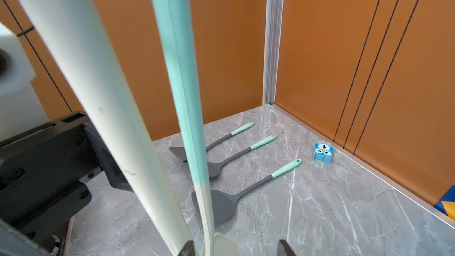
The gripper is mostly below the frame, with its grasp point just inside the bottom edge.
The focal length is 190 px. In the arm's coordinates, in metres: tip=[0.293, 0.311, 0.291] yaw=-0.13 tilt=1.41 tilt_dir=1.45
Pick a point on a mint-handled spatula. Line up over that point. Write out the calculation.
Mint-handled spatula: pixel (215, 166)
Where the gripper would land: below the picture
Error right in the picture ≈ -0.075 m
Error up in the picture ≈ 0.349 m
Picture right, in the arm's axes = (cos(yaw), sin(yaw)) = (cos(-0.13), sin(-0.13)) = (0.992, -0.130)
Picture up, in the arm's axes = (-sin(yaw), cos(yaw)) = (0.130, 0.992)
Move = error right × picture right + error up × picture up = -0.075 × (0.992, -0.130) + 0.349 × (0.130, 0.992) = (-0.029, 0.356) m
New position = tip + move = (0.293, 0.311) + (-0.029, 0.356) = (0.264, 0.667) m
Length of the move = √((-0.029)² + 0.356²) = 0.357 m
Lined up before moving (within 0.02 m)? 0.357 ≥ 0.02, so no
